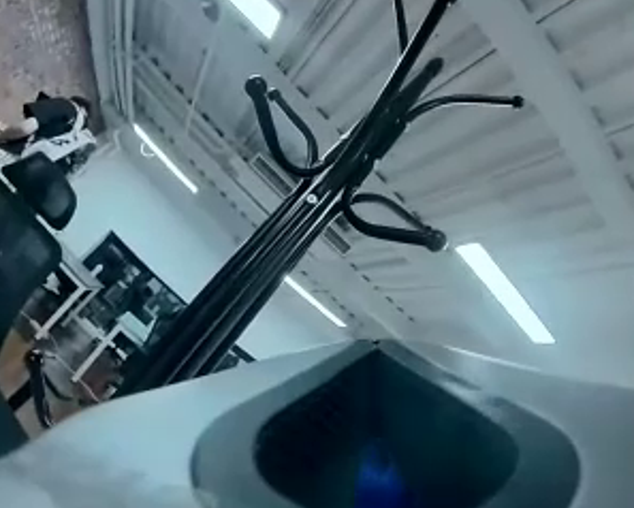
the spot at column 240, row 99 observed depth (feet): 9.7
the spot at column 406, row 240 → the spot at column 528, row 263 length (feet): 9.1
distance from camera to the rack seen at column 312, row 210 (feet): 1.1
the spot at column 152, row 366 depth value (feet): 0.9
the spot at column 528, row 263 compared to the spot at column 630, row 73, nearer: spot at column 630, row 73
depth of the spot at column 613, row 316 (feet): 7.6
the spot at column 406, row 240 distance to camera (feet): 1.0
